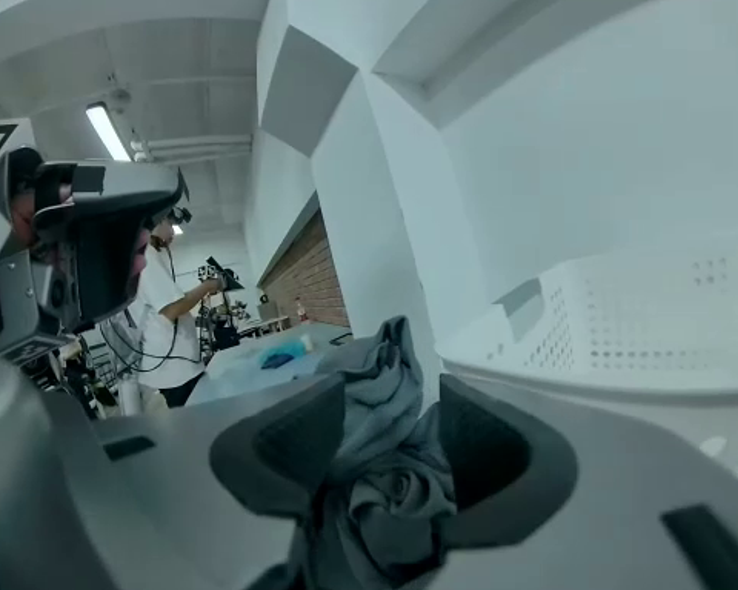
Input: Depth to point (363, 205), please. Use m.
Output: 0.497 m
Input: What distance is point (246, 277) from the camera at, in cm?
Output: 496.5 cm
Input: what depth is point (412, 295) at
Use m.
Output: 0.434 m
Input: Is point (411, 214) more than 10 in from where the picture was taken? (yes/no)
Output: yes
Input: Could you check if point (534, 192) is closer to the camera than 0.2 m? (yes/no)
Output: no
